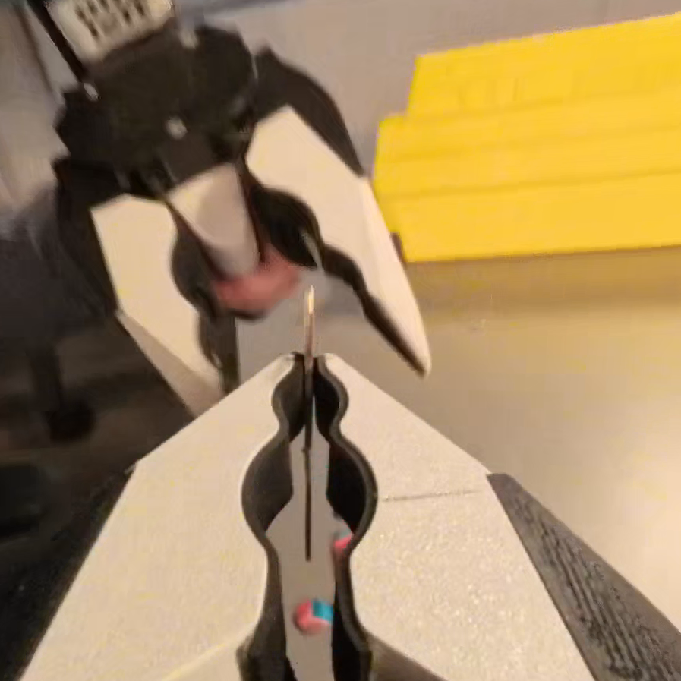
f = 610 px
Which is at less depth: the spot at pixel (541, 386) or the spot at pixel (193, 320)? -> Looking at the spot at pixel (541, 386) and the spot at pixel (193, 320), what sits nearer the lens is the spot at pixel (193, 320).
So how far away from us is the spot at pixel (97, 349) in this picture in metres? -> The spot at pixel (97, 349) is at a depth of 1.915 metres.
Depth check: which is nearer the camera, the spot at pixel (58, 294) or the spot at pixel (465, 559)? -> In this photo, of the spot at pixel (58, 294) and the spot at pixel (465, 559), the one closer to the camera is the spot at pixel (465, 559).
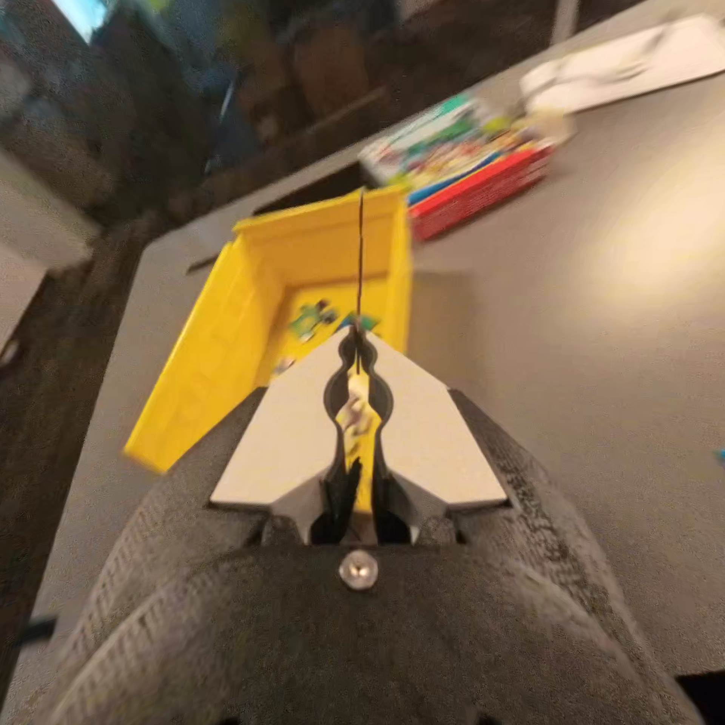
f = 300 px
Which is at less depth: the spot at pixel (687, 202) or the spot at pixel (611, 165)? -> Looking at the spot at pixel (687, 202) and the spot at pixel (611, 165), what sits nearer the lens is the spot at pixel (687, 202).
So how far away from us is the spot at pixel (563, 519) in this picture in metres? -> The spot at pixel (563, 519) is at a depth of 0.061 metres.
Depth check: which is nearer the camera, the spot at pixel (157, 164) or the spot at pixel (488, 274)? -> In this photo, of the spot at pixel (157, 164) and the spot at pixel (488, 274), the one closer to the camera is the spot at pixel (488, 274).
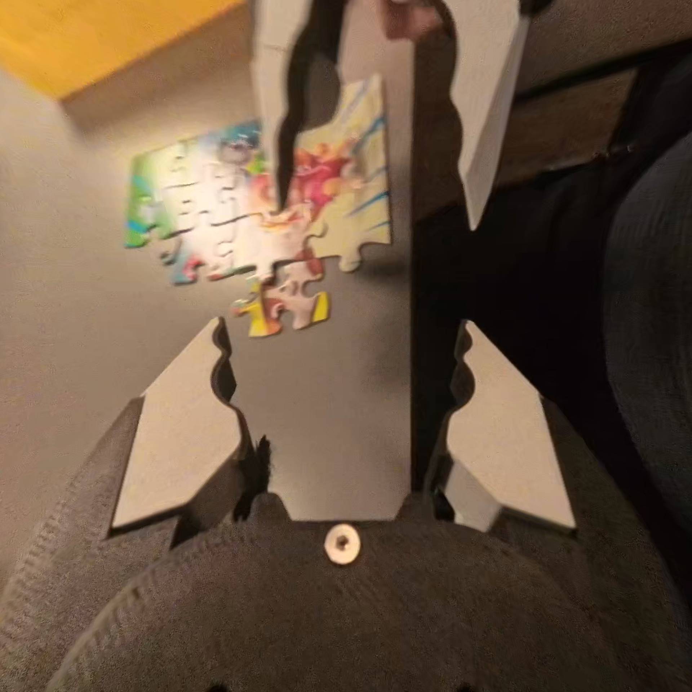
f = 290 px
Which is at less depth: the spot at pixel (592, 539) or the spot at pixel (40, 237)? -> Looking at the spot at pixel (592, 539) and the spot at pixel (40, 237), what sits nearer the lens is the spot at pixel (592, 539).
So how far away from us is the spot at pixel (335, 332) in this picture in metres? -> The spot at pixel (335, 332) is at a depth of 0.188 metres.
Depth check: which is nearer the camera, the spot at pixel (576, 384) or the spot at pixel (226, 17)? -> In this photo, of the spot at pixel (576, 384) and the spot at pixel (226, 17), the one closer to the camera is the spot at pixel (576, 384).
